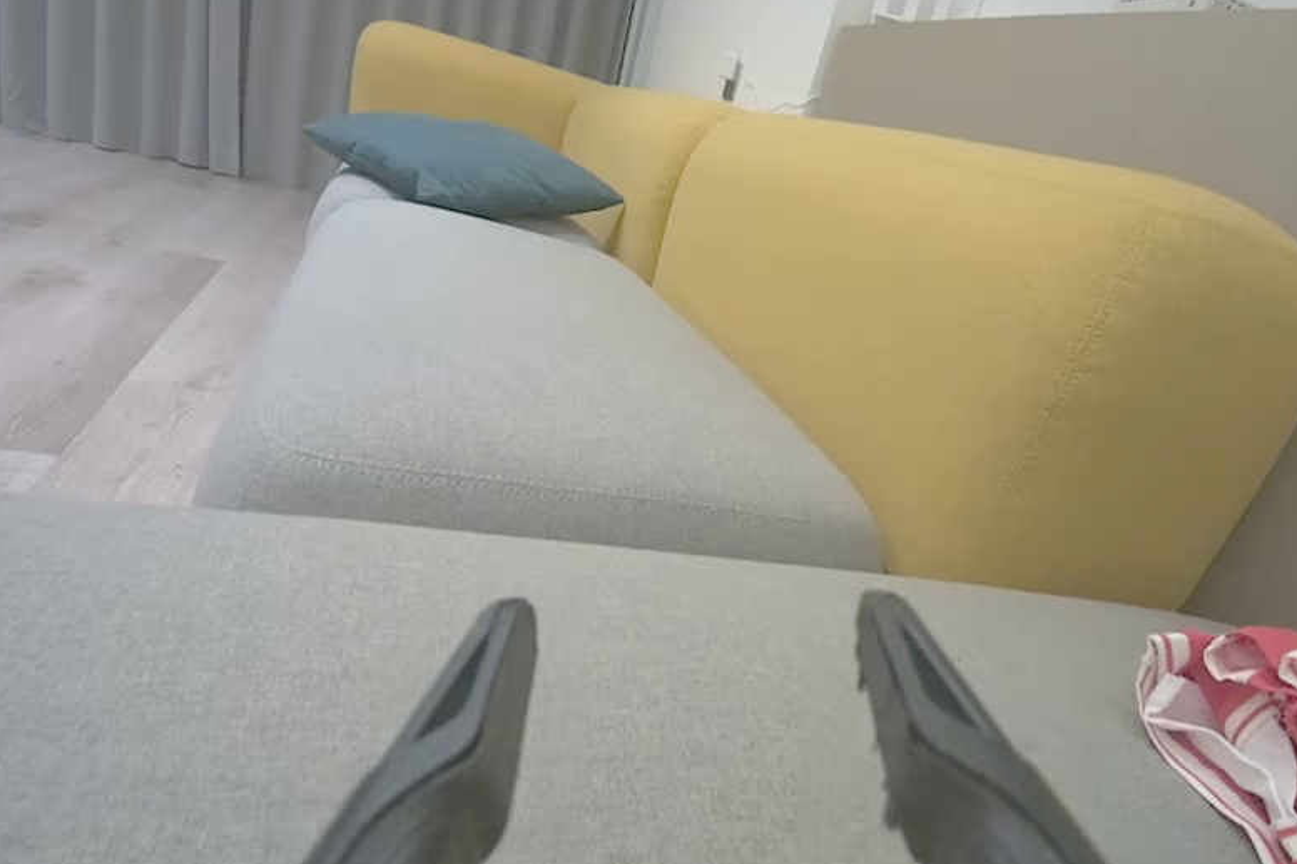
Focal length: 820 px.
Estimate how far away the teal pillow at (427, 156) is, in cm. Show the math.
Actual span ~ 66.5 cm
Edge pixels: (305, 127), (620, 202)
Span in pixels = sqrt((620 - 305)**2 + (202 - 127)**2) = 324 px
Distance from the camera = focal length * actual span / span in pixels = 820 * 66.5 / 324 = 168.3 cm
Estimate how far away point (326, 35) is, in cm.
304.9
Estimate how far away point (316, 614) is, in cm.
33.6
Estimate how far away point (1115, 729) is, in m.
0.420
